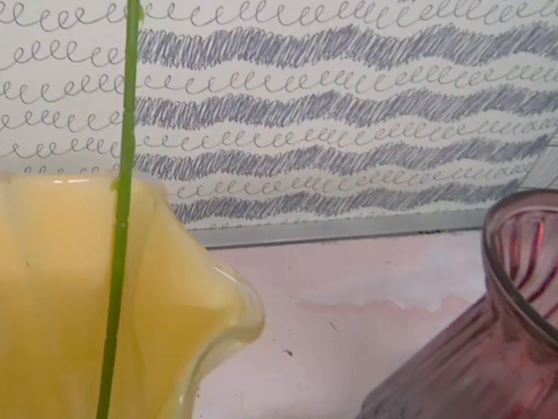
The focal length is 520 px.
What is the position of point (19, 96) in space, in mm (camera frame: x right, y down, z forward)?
(-200, -82, 372)

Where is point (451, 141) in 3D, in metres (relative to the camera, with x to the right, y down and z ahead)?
(0.157, -0.063, 0.541)

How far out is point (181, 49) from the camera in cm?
38.6

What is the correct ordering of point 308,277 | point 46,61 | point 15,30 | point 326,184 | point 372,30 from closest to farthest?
point 15,30, point 46,61, point 372,30, point 308,277, point 326,184

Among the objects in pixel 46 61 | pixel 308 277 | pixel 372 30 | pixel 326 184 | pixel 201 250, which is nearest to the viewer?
pixel 201 250

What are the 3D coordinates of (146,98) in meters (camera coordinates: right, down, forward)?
(-0.108, -0.084, 0.406)

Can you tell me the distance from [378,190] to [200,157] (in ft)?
0.644

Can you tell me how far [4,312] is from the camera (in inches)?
8.55

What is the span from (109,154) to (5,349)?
235 millimetres

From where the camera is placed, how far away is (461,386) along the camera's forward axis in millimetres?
299

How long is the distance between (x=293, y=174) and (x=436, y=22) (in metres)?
0.168

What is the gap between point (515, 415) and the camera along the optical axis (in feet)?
0.915

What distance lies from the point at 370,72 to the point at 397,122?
0.222 ft

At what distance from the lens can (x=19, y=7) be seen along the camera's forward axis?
32.6 cm

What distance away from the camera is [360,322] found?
480 mm

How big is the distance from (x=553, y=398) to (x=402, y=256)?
280mm

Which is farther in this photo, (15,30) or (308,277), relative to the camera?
(308,277)

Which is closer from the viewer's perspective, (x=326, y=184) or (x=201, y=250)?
(x=201, y=250)

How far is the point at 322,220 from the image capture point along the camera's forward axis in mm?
569

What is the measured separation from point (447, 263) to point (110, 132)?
1.117ft

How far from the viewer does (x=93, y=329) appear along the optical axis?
24.7 centimetres

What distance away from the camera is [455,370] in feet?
0.987
